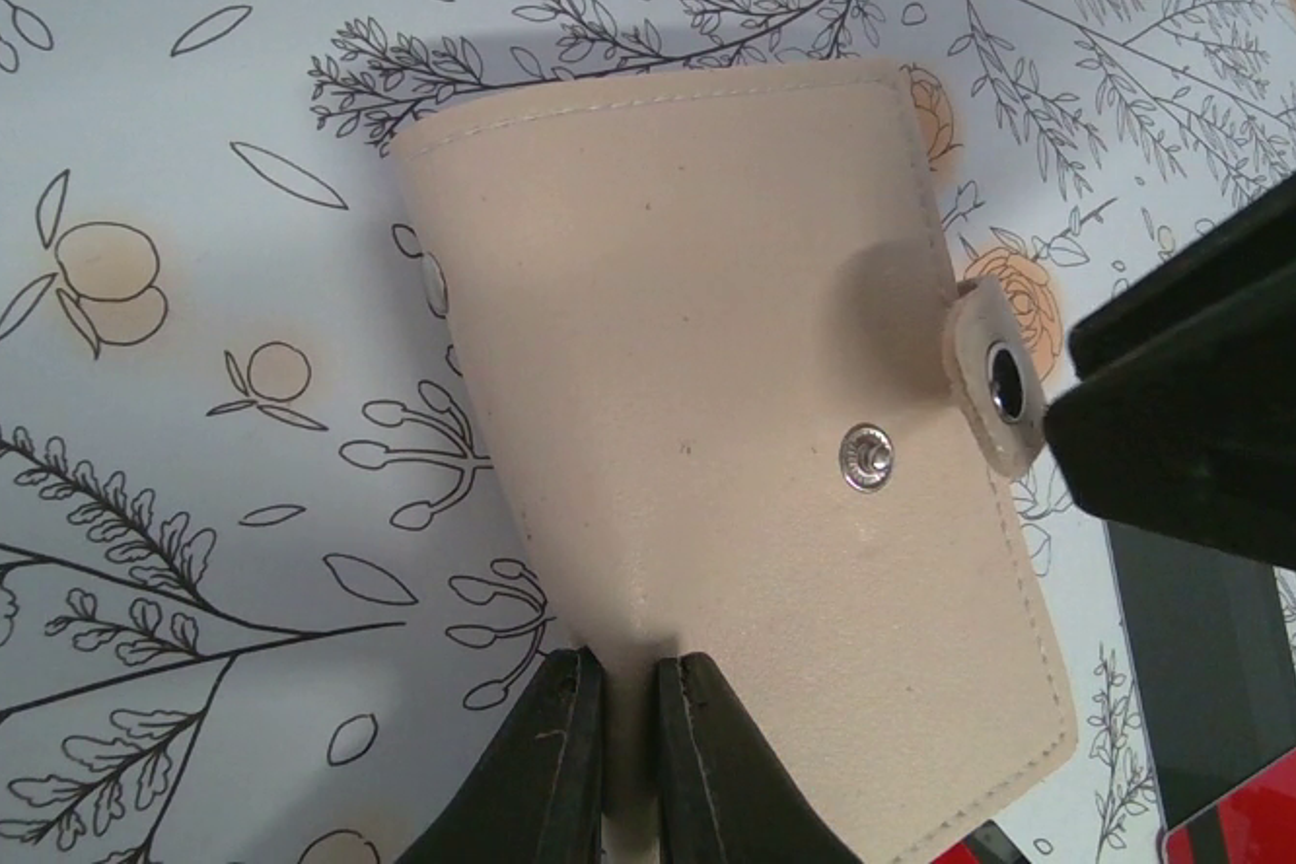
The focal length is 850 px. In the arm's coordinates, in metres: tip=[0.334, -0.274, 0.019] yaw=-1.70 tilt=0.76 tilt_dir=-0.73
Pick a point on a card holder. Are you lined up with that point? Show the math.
Card holder: pixel (703, 320)
Spot straight below the gripper: (632, 699)
Gap right in the image ≈ 0.005 m
Gap up in the image ≈ 0.043 m
Image right, in the arm's axes = (cos(yaw), sin(yaw)) = (cos(-1.70), sin(-1.70)) = (-0.129, -0.992)
Image up, in the arm's axes = (-sin(yaw), cos(yaw)) = (0.992, -0.129)
Move = gap right · image right + gap up · image up = 0.005 · (-0.129, -0.992) + 0.043 · (0.992, -0.129) = (0.042, -0.011) m
New position = tip + move = (0.334, -0.274) + (0.042, -0.011) = (0.376, -0.285) m
Length of the move = √(0.042² + (-0.011)²) = 0.043 m
Lined up (within 0.02 m)? 0.043 ≥ 0.02, so no
